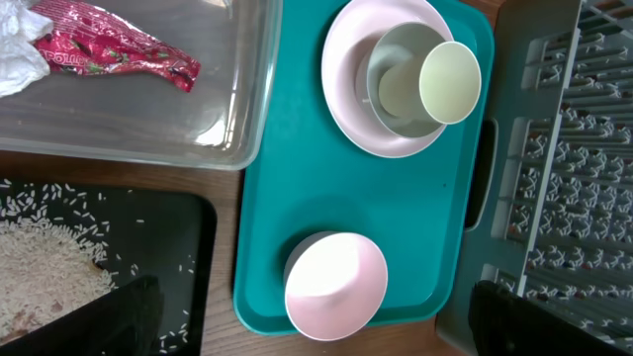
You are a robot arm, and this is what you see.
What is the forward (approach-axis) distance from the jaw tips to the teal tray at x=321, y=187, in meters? 0.257
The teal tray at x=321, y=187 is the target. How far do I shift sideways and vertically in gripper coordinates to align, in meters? 0.005 right, 0.099 down
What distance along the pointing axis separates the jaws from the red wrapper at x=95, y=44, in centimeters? 19.5
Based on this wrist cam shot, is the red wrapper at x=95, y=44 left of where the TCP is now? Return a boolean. True
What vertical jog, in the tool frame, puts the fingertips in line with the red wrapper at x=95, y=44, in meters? 0.057 up
